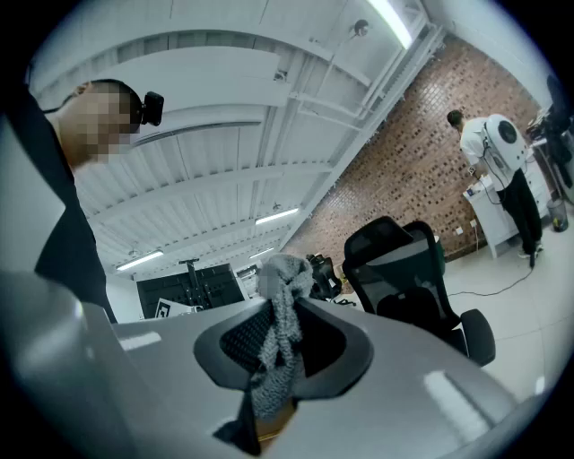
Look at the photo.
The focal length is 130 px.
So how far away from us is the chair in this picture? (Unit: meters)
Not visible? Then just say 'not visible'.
0.51
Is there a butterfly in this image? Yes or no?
no
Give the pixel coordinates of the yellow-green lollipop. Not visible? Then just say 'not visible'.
not visible
